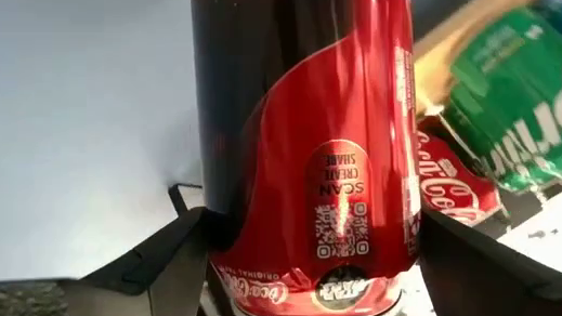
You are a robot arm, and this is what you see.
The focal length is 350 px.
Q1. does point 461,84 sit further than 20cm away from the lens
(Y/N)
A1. Y.

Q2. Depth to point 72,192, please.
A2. ~23.5cm.

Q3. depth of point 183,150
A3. ~27.5cm.

